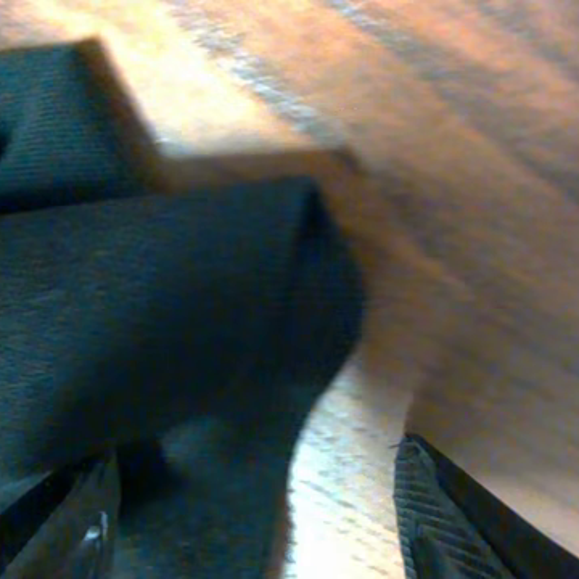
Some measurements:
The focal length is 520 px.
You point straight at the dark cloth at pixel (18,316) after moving 0.04 metres to the left and 0.03 metres up.
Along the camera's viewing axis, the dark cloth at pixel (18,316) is 0.09 metres out.
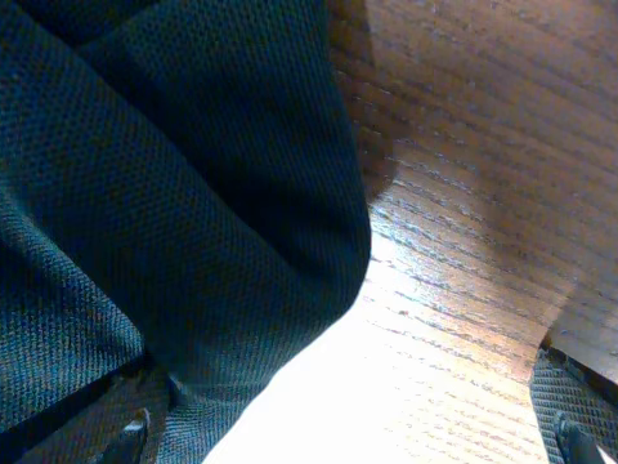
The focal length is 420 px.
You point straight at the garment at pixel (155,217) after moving 0.03 metres to the left and 0.04 metres up.
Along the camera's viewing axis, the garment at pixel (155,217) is 0.07 metres out.
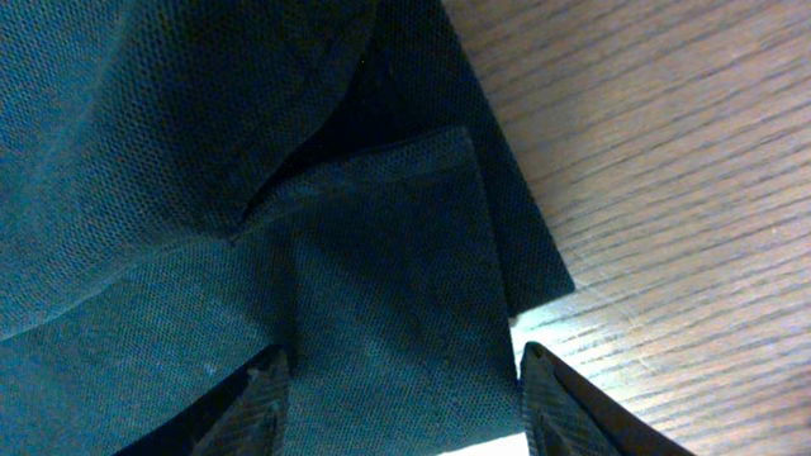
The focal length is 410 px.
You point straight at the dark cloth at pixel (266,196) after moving 0.03 metres to the left and 0.04 metres up.
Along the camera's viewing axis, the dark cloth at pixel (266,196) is 0.09 metres out.
